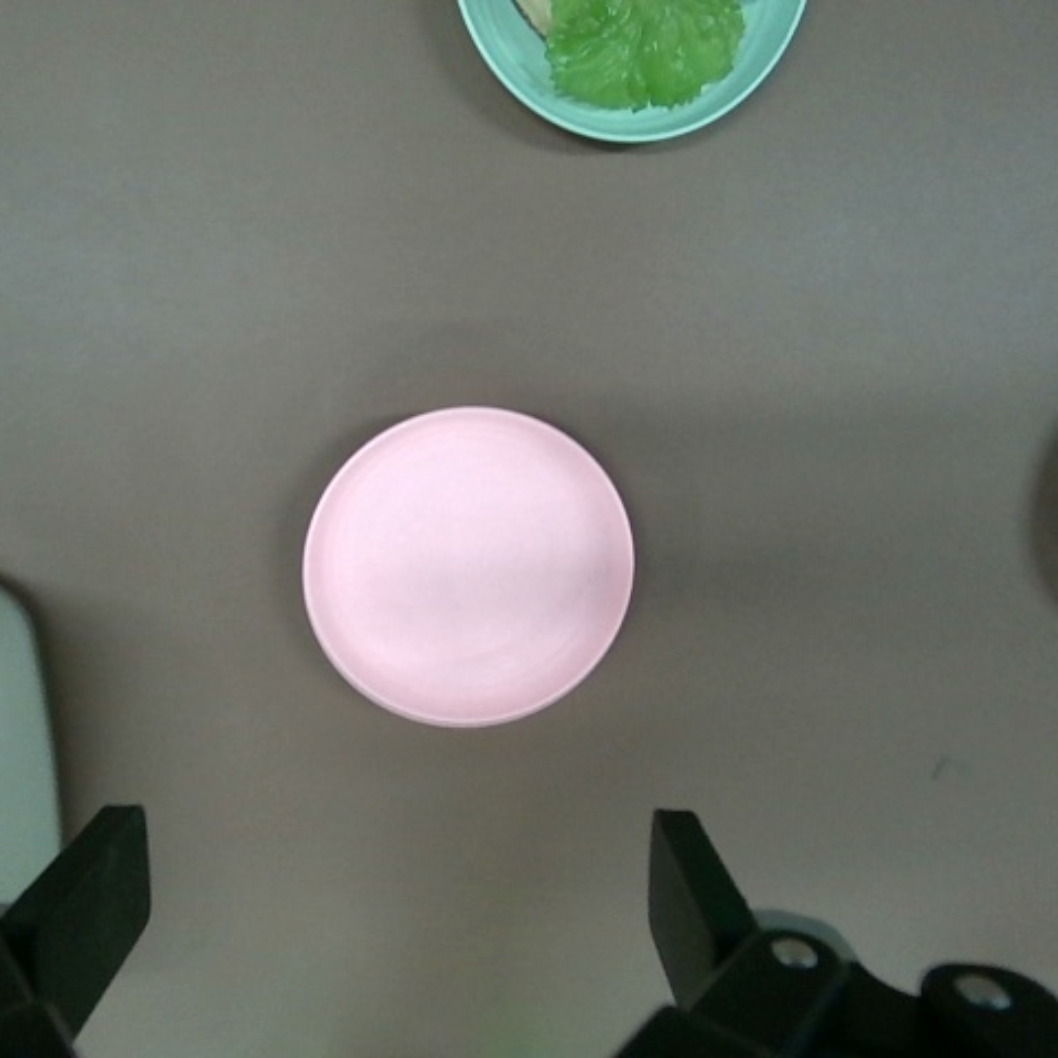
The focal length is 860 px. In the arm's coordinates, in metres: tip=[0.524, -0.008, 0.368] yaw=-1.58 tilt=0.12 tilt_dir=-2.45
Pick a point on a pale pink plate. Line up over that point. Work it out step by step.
Pale pink plate: at (468, 565)
Spot straight below the gripper: (387, 533)
Offset right in the image ≈ 0.050 m
Offset up in the image ≈ -0.022 m
Image right, in the arm's axes = (cos(yaw), sin(yaw)) = (cos(-1.58), sin(-1.58)) = (-0.009, -1.000)
Image up, in the arm's axes = (-sin(yaw), cos(yaw)) = (1.000, -0.009)
Move = offset right * image right + offset up * image up = 0.050 * (-0.009, -1.000) + (-0.022) * (1.000, -0.009) = (-0.022, -0.050) m
New position = tip + move = (0.524, -0.008) + (-0.022, -0.050) = (0.502, -0.058) m
Distance to move = sqrt((-0.022)^2 + (-0.050)^2) = 0.055 m
Already lined up (within 0.02 m)? 0.055 >= 0.02, so no
